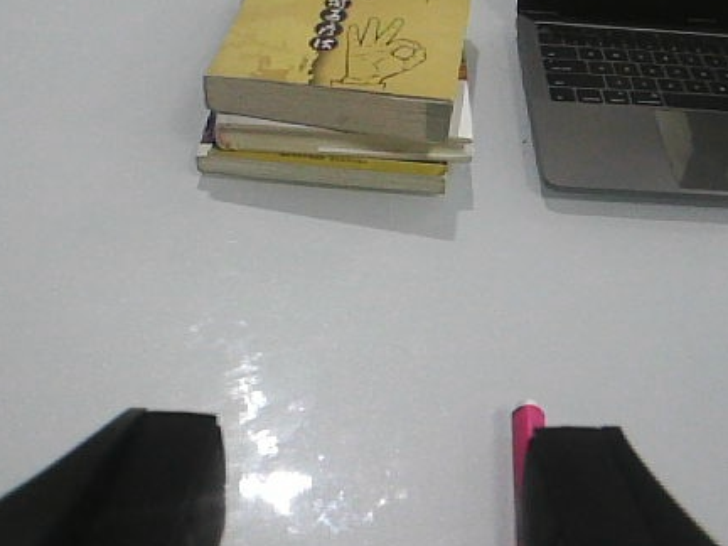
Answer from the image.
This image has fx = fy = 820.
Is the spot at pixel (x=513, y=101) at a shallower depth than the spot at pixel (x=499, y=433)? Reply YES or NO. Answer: NO
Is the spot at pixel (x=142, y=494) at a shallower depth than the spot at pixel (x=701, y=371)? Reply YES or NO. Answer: YES
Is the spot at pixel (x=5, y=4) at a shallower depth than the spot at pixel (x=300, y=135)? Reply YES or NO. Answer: NO
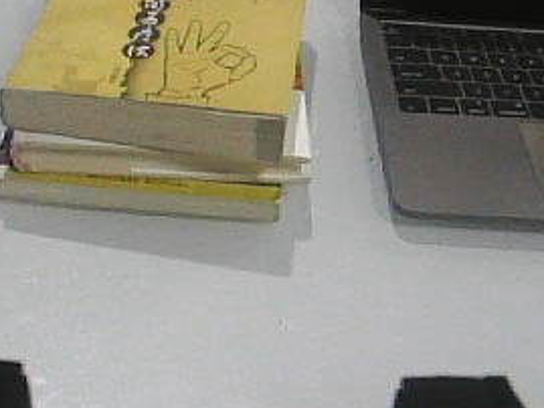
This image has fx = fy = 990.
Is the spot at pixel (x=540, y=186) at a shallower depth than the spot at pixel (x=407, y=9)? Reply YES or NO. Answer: YES
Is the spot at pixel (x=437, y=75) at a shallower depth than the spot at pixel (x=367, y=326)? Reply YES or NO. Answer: NO
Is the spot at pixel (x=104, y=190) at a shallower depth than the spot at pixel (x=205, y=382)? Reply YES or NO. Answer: NO
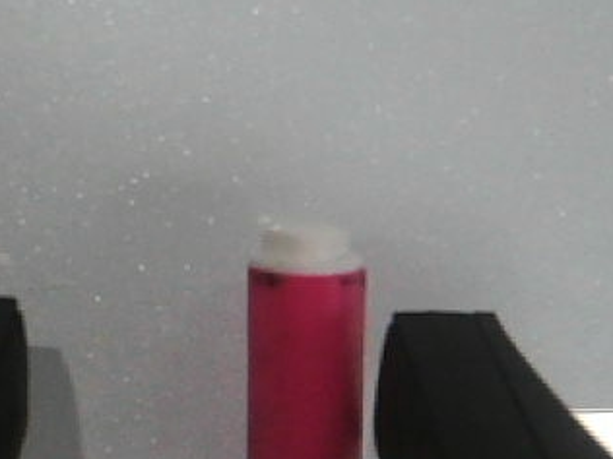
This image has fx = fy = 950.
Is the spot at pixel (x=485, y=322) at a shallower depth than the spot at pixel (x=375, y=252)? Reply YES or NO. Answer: YES
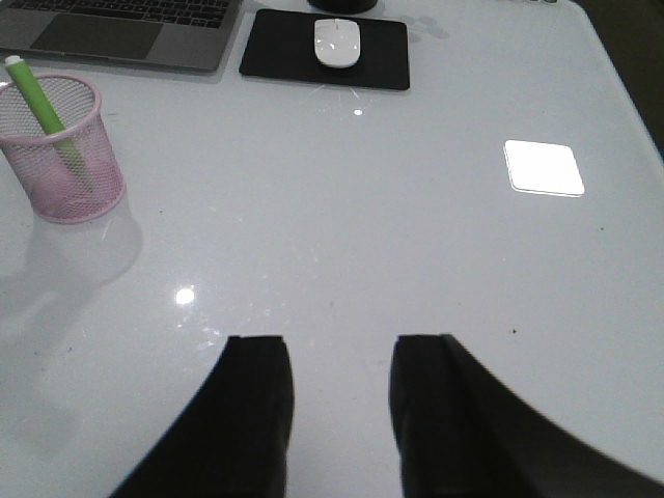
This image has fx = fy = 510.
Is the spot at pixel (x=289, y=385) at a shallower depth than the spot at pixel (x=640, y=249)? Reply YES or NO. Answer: YES
